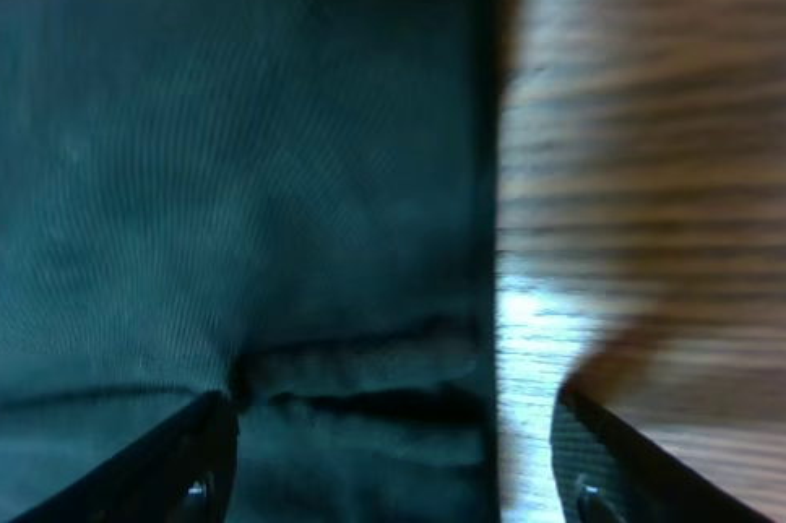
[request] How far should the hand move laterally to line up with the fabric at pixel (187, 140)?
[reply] Left: 3.4cm
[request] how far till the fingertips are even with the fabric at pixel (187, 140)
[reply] 1.4cm
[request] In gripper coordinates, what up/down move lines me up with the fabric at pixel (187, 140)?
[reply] Up: 4.8cm
